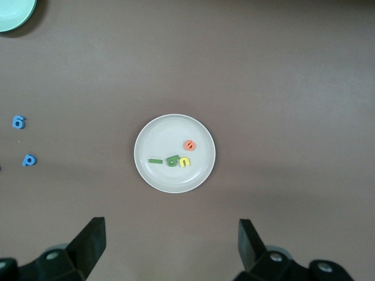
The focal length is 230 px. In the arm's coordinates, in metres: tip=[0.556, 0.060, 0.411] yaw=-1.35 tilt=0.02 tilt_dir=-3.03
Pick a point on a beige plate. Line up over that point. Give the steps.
Beige plate: pixel (164, 132)
Going straight down, the gripper lands at: (183, 143)
Offset right in the image ≈ -0.046 m
Offset up in the image ≈ 0.029 m
Image right, in the arm's axes = (cos(yaw), sin(yaw)) = (cos(-1.35), sin(-1.35)) = (0.219, -0.976)
Image up, in the arm's axes = (-sin(yaw), cos(yaw)) = (0.976, 0.219)
Move = offset right · image right + offset up · image up = -0.046 · (0.219, -0.976) + 0.029 · (0.976, 0.219) = (0.018, 0.051) m
New position = tip + move = (0.556, 0.060) + (0.018, 0.051) = (0.574, 0.111) m
Distance to move = √(0.018² + 0.051²) = 0.054 m
Lined up before the move (within 0.02 m)? 0.054 ≥ 0.02, so no
